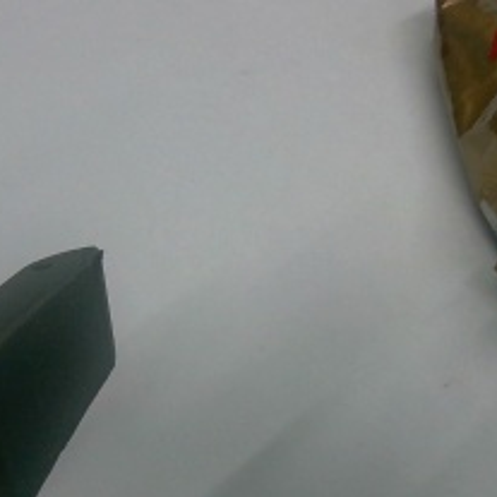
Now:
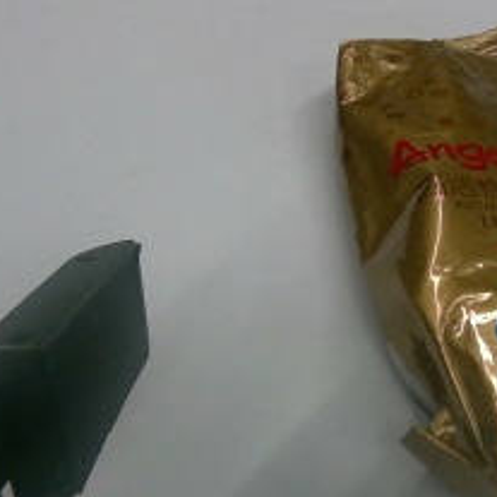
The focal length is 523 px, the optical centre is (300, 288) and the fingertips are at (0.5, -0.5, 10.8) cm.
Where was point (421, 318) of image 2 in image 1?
out of view
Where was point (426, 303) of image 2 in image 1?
out of view
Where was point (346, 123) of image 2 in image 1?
[445, 22]
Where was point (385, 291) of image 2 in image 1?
[481, 155]
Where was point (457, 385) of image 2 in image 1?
out of view
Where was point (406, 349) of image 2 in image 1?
out of view
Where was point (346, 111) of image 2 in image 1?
[446, 12]
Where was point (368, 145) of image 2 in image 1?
[467, 37]
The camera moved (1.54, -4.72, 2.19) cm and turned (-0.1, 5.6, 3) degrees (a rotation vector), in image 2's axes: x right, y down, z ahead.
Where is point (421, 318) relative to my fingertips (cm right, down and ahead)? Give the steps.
Match in image 1: out of view, so can't triangulate
Depth: about 13.6 cm
Right of the camera = (x - centre x) * depth / focal length = (421 - 300) * 13.6 / 523 = 3.1 cm
Down from the camera = (y - centre y) * depth / focal length = (318 - 288) * 13.6 / 523 = 0.8 cm
From the fingertips = (right, down, depth) - fingertips = (3.1, 0.8, 13.6) - (0.5, -0.5, 10.8) = (2.6, 1.3, 2.8) cm
Between the fingers? no
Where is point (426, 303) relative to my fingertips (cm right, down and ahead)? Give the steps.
Match in image 1: out of view, so can't triangulate
Depth: about 13.6 cm
Right of the camera = (x - centre x) * depth / focal length = (426 - 300) * 13.6 / 523 = 3.3 cm
Down from the camera = (y - centre y) * depth / focal length = (303 - 288) * 13.6 / 523 = 0.4 cm
From the fingertips = (right, down, depth) - fingertips = (3.3, 0.4, 13.6) - (0.5, -0.5, 10.8) = (2.8, 0.9, 2.8) cm
Between the fingers? no
